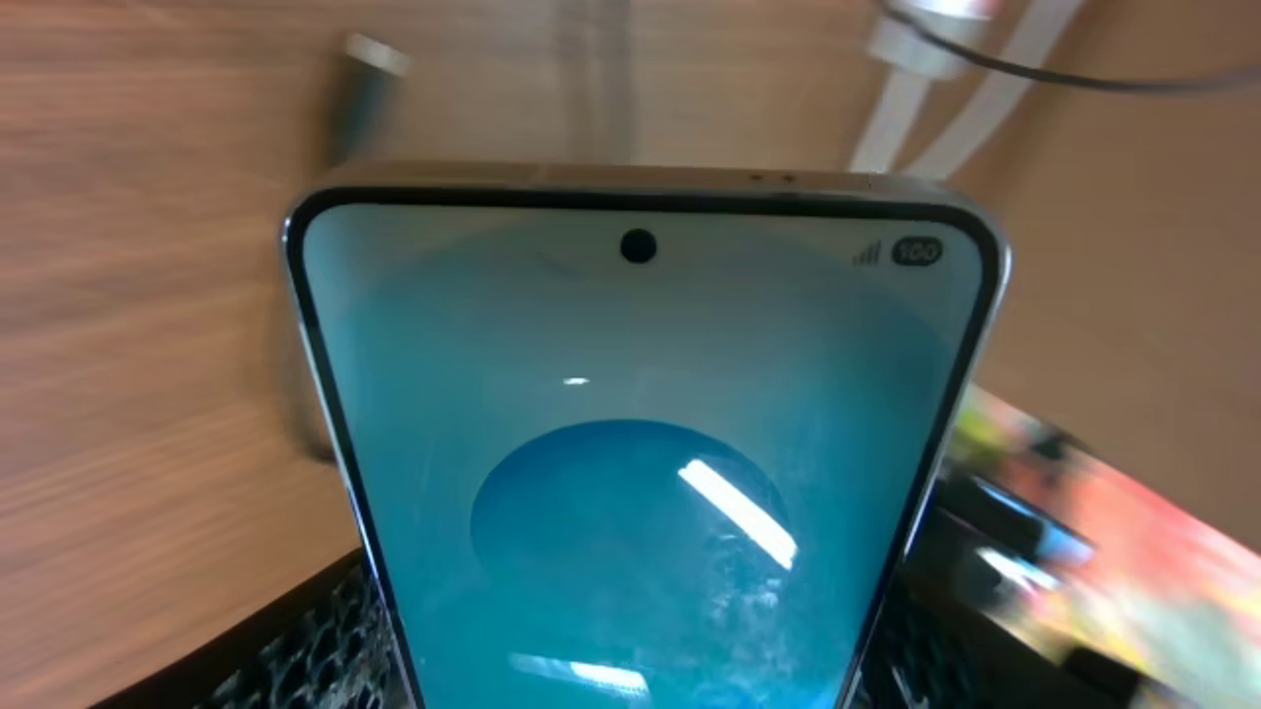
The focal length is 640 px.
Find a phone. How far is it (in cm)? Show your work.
Location: (641, 353)
Opposite edges: (333, 437), (942, 437)
Span in pixels = 942 − 333 = 609 px
Actual span ≈ 6.5 cm
Distance from the camera = focal length × actual span ÷ span in pixels = 640 × 6.5 ÷ 609 = 6.8 cm
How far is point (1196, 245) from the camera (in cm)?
59.1
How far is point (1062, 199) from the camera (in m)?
0.656
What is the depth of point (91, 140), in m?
0.145
